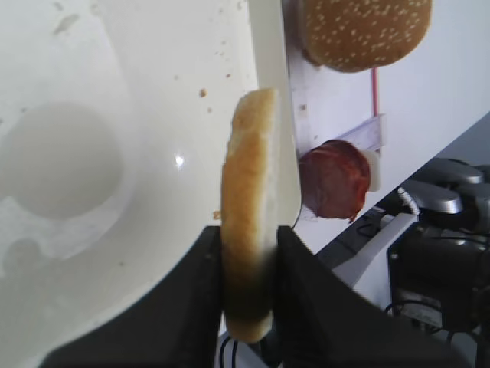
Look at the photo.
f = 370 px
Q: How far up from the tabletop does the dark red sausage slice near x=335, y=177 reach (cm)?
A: 7 cm
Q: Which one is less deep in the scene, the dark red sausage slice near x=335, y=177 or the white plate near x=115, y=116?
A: the white plate
